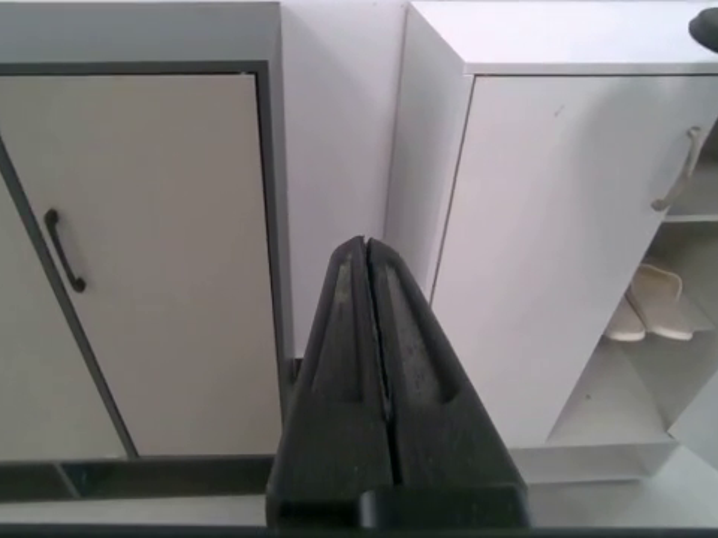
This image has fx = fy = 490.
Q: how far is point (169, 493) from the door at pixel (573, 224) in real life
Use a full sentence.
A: The real-world distance between the door at pixel (573, 224) and point (169, 493) is approximately 75.6cm.
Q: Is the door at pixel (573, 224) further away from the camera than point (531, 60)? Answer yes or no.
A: yes
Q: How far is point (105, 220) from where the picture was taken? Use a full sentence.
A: In this image, the depth of point (105, 220) is roughly 45.9cm.
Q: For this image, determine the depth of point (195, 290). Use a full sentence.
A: From the lens, point (195, 290) is about 52.5cm away.
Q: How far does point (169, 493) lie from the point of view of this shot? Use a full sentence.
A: The depth of point (169, 493) is 80.8cm.
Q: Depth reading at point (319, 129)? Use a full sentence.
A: Seen from the camera, point (319, 129) lies at a depth of 69.7cm.
